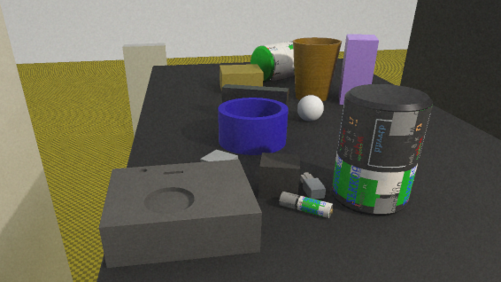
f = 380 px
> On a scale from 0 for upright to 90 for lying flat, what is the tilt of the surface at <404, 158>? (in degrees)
0
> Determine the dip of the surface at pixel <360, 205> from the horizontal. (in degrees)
90
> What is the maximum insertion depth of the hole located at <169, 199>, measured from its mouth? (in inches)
0.2
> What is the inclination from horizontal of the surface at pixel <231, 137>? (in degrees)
90
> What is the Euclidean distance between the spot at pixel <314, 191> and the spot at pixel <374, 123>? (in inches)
3.8
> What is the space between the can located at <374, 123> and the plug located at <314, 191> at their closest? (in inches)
0.3
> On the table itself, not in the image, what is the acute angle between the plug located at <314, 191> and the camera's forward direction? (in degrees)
13
